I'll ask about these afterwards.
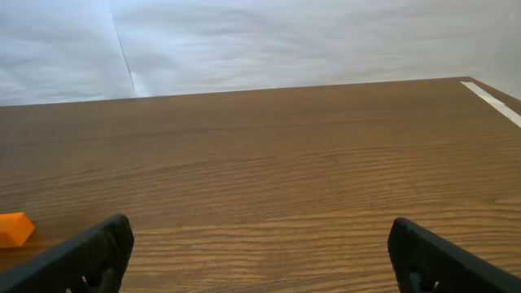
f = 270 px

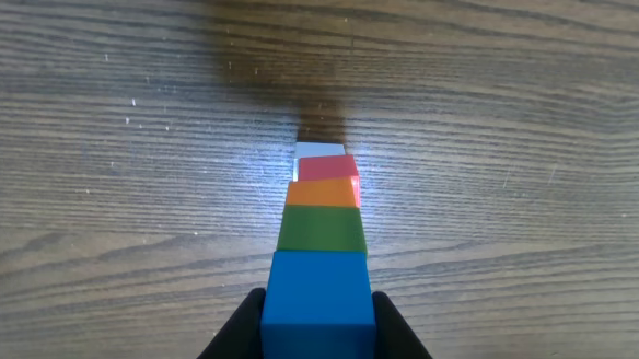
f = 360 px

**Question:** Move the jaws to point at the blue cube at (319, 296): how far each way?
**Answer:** right by 0 mm; up by 15 mm

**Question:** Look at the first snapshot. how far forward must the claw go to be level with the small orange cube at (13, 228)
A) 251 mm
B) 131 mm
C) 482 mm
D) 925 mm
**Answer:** B)

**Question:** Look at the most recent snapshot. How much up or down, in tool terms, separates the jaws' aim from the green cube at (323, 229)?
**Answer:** up by 16 mm

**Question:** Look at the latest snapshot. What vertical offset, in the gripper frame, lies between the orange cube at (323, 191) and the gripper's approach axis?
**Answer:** up by 15 mm

